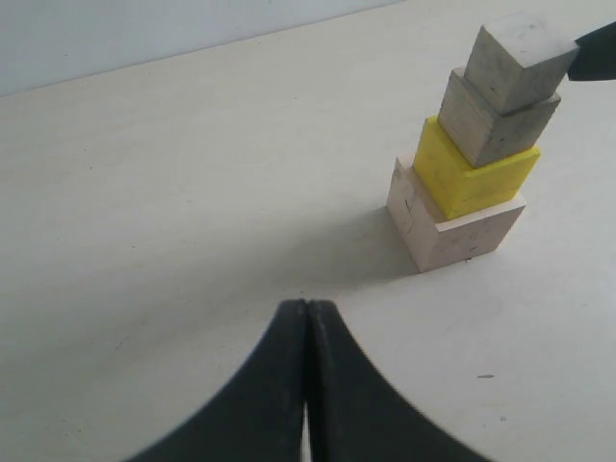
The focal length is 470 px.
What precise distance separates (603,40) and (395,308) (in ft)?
0.84

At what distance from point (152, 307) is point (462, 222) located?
278 mm

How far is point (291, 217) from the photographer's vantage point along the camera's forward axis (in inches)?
18.76

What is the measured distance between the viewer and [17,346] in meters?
0.41

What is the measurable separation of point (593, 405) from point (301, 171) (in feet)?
1.08

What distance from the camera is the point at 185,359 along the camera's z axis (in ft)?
1.32

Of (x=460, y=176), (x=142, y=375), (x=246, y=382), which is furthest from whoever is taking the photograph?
(x=142, y=375)

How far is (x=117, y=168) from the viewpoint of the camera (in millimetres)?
516

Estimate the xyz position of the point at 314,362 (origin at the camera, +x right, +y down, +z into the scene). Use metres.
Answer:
(0.002, 0.030, 0.095)

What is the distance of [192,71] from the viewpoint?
598 mm

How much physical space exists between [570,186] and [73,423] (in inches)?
19.81

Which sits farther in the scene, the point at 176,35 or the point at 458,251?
the point at 176,35

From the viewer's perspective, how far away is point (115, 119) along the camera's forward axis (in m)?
0.56

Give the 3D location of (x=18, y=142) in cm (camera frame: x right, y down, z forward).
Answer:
(-32.5, -7.5, 54.1)

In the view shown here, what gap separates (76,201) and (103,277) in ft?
0.33

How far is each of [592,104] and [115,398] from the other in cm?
57.4

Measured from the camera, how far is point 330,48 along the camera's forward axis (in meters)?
0.61

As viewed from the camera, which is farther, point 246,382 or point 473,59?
point 473,59

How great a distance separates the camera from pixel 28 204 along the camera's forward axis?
19.46 inches

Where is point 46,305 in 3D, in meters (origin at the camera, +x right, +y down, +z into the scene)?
(-0.234, 0.087, 0.433)

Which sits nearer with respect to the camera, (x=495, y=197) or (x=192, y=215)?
(x=495, y=197)

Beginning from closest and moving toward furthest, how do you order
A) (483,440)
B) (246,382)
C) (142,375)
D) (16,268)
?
1. (246,382)
2. (483,440)
3. (142,375)
4. (16,268)

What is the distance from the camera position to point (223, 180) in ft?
1.65
